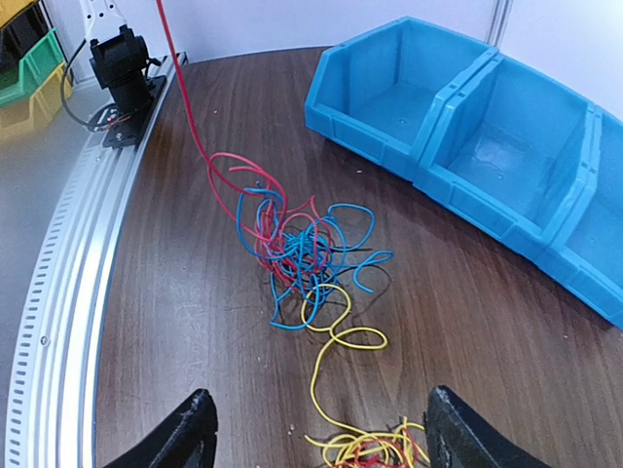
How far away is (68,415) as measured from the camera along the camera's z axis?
0.219m

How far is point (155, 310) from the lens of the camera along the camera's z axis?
11.32 inches

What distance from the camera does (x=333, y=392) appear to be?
24.6 centimetres

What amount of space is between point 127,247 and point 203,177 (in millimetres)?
125

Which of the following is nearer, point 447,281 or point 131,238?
point 447,281

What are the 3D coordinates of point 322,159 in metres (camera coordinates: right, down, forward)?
(0.008, -0.088, 0.397)

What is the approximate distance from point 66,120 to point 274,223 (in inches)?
20.24

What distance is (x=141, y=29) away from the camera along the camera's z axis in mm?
539

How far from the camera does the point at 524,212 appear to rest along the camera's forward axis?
343 millimetres

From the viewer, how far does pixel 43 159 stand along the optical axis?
427 millimetres

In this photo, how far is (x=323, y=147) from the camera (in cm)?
40.8

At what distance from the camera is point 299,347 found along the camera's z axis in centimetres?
26.9

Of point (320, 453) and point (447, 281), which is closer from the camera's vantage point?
point (320, 453)

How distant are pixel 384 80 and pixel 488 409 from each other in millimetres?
443

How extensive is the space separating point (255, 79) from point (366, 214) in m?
0.333

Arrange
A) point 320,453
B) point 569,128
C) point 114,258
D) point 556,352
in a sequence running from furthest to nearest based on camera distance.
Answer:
point 569,128 > point 114,258 > point 556,352 > point 320,453

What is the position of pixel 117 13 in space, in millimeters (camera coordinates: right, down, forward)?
(-278, -304, 332)

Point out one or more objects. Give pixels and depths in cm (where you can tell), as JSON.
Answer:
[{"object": "cables", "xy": [292, 244]}, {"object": "red cable", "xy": [183, 88]}, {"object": "bin", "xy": [370, 107], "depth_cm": 45.0}]
